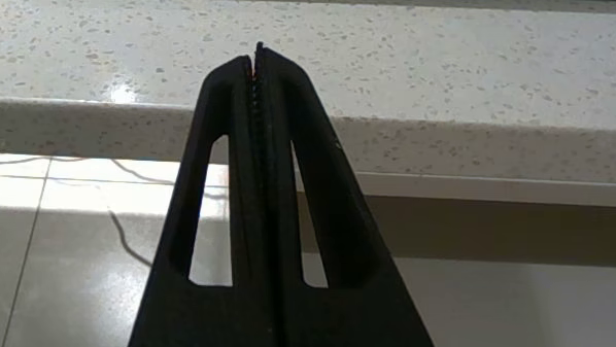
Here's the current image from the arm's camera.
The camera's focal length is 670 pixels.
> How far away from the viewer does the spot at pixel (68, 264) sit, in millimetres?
1108
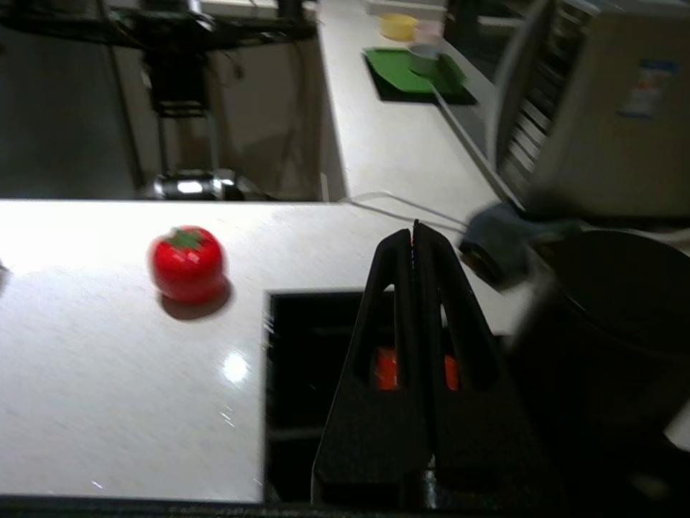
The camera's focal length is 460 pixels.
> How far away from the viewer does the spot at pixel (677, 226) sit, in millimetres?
631
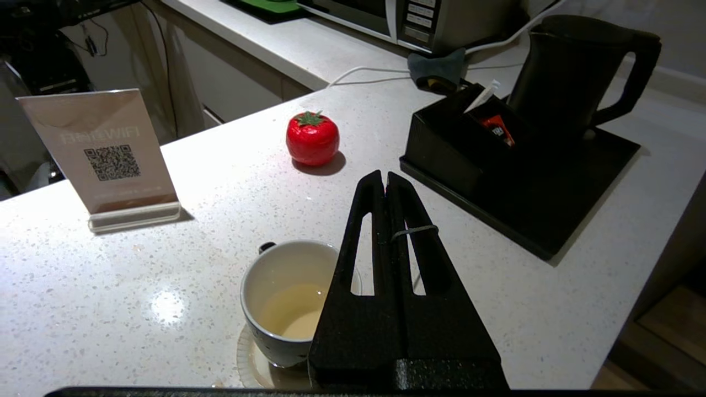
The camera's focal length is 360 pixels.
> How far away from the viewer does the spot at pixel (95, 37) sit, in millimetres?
1302
